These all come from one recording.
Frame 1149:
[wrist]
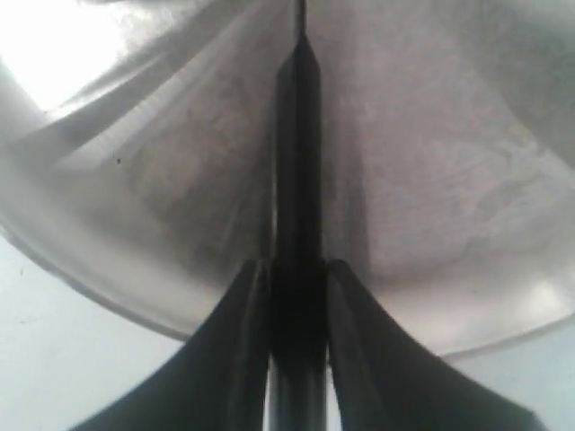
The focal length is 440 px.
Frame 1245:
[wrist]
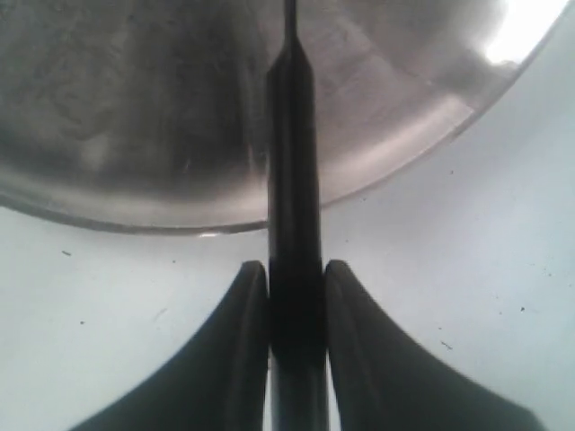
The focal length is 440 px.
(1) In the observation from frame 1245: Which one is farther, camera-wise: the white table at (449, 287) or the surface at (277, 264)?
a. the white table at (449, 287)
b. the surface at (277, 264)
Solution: a. the white table at (449, 287)
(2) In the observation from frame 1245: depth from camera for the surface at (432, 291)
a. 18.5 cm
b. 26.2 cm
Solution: a. 18.5 cm
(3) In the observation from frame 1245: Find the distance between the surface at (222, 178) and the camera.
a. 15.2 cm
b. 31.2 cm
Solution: a. 15.2 cm
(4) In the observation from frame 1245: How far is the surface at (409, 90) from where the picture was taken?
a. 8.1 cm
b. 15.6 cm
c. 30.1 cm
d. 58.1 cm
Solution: b. 15.6 cm
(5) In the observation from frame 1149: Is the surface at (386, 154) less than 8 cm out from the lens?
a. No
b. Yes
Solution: a. No
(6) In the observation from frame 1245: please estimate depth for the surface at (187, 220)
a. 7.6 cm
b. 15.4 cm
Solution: b. 15.4 cm
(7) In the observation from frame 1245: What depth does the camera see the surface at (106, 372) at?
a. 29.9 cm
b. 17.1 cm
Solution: b. 17.1 cm
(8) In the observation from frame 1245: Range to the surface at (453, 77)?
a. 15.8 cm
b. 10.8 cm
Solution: a. 15.8 cm
